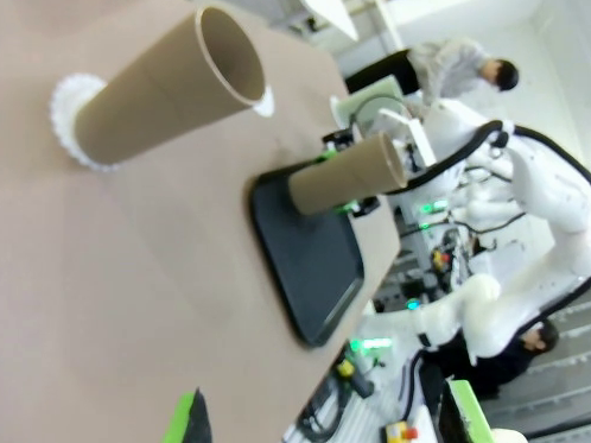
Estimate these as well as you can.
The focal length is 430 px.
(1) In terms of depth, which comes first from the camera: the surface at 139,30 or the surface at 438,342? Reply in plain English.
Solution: Looking at the surface at 139,30 and the surface at 438,342, the camera sits closer to the surface at 139,30.
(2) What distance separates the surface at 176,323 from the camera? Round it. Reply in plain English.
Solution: Relative to the camera, the surface at 176,323 sits at a depth of 39 centimeters.
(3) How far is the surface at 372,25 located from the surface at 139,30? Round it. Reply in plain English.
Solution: The Euclidean distance from the surface at 372,25 to the surface at 139,30 measures 381 centimeters.
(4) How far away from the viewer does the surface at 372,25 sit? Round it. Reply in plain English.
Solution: The surface at 372,25 lies at roughly 379 centimeters from the camera.
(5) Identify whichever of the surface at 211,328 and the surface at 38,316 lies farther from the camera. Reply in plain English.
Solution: Checking the surface at 211,328 against the surface at 38,316, the farther from the camera turns out to be the surface at 211,328.
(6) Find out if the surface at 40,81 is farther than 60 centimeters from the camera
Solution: No
